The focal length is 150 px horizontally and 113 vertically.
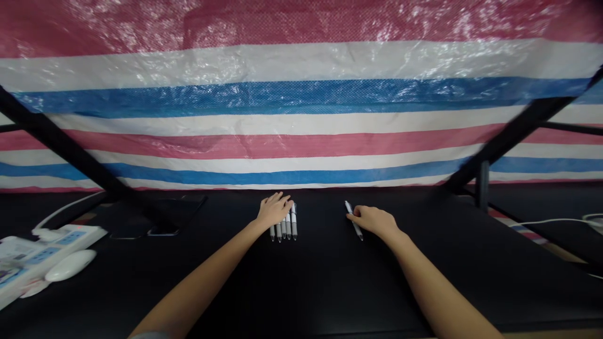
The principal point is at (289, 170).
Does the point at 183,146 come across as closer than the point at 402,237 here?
No

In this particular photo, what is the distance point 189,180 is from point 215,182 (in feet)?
0.273

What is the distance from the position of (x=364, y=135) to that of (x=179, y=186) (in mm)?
575

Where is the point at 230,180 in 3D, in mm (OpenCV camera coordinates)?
(-174, 40, 435)

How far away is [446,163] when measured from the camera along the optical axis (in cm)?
44.9

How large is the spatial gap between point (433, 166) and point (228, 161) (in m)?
0.594

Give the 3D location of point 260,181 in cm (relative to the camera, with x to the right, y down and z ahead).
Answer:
(-8.5, 4.5, 43.5)

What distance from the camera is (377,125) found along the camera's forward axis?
0.314 m

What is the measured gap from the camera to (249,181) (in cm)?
43.5

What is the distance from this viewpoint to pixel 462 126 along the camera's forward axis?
0.336 metres

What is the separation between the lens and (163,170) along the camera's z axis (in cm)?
42.4

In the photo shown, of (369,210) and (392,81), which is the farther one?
(369,210)

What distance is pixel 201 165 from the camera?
0.384 m

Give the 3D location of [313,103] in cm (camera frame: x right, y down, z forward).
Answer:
(4.4, -16.2, 27.3)

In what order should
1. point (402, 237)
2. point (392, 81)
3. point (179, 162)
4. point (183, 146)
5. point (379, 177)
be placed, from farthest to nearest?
1. point (379, 177)
2. point (179, 162)
3. point (183, 146)
4. point (402, 237)
5. point (392, 81)

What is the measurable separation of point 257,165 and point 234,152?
0.223ft

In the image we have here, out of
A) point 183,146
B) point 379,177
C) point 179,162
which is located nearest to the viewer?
point 183,146

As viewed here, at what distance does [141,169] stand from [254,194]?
1.123ft

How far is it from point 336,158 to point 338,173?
0.068 m

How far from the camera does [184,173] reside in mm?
419

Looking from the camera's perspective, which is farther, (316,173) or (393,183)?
(393,183)

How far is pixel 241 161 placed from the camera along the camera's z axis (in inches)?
14.67

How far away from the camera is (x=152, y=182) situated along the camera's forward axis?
0.492 meters
